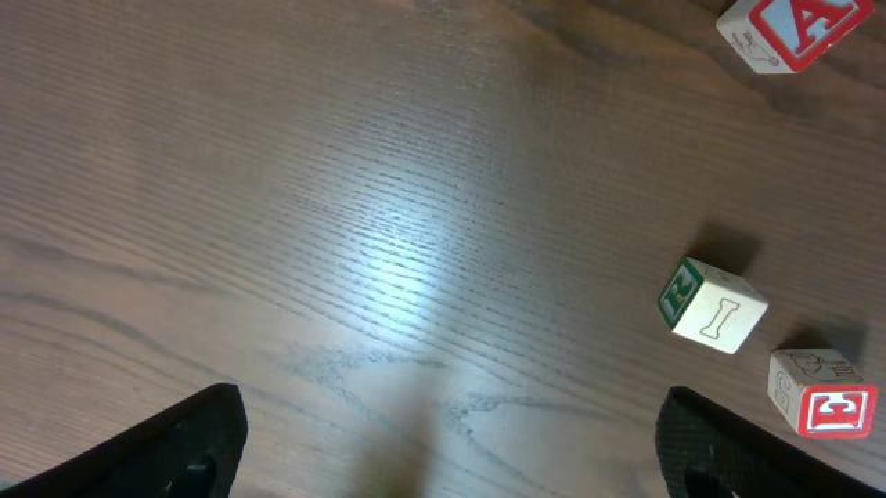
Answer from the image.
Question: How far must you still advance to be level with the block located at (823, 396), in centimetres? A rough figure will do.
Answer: Roughly 8 cm

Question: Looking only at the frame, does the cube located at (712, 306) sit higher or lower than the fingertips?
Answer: Higher

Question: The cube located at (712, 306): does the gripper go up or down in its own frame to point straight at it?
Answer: Down

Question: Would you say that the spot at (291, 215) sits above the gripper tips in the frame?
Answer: Yes

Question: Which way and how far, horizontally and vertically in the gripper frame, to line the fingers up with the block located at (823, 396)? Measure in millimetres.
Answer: 175 mm right; 80 mm down

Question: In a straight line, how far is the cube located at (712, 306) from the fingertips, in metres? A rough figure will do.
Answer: Roughly 0.16 m

